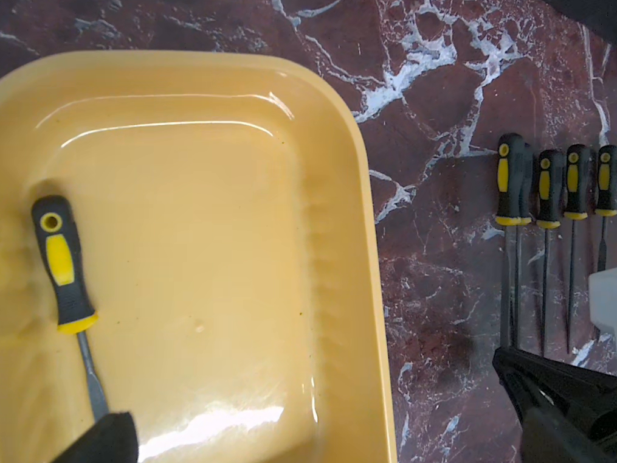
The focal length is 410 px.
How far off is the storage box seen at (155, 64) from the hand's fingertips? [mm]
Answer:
139 mm.
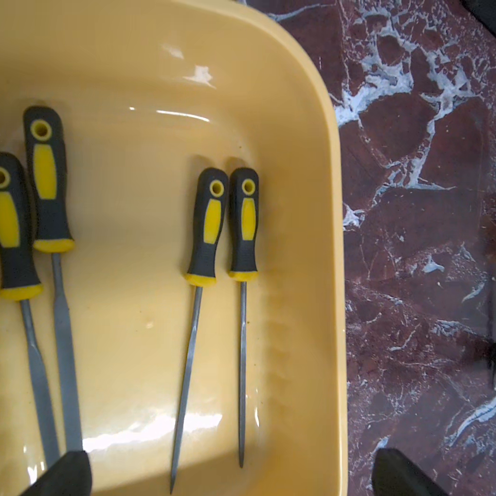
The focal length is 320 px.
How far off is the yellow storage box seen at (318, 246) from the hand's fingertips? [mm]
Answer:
99 mm.
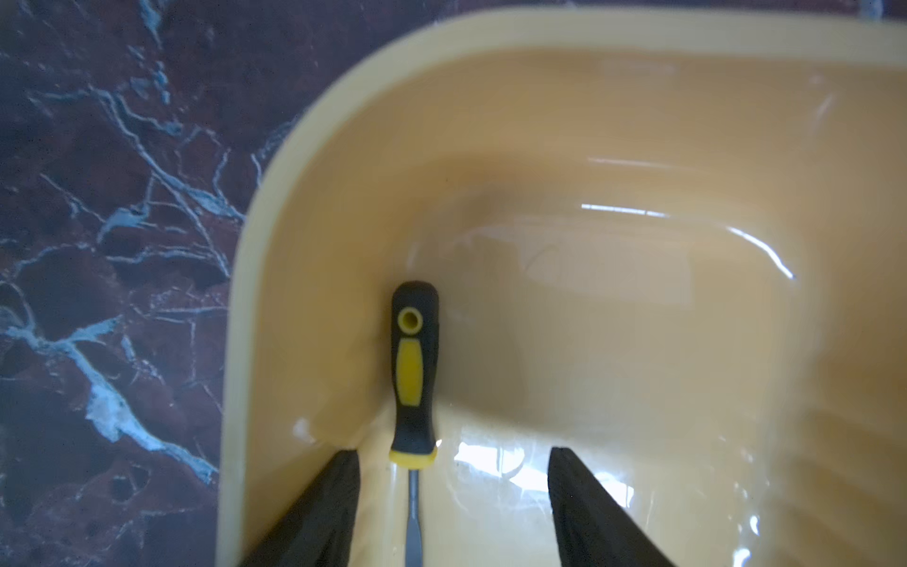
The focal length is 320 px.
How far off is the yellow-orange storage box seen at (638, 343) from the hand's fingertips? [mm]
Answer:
72 mm.
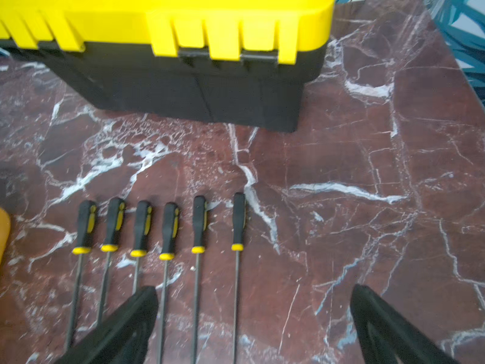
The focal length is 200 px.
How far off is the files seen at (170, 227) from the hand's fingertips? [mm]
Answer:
173 mm.
